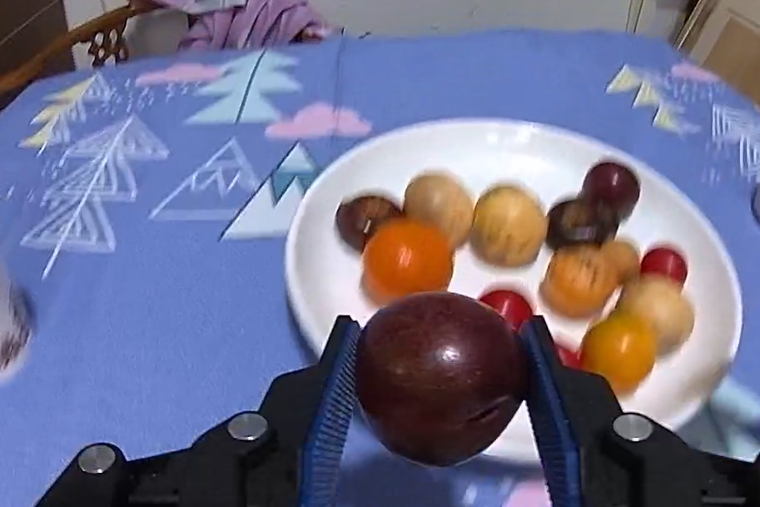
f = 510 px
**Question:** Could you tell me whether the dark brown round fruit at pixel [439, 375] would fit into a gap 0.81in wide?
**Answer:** No.

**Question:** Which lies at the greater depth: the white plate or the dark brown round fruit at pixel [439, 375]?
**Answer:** The white plate.

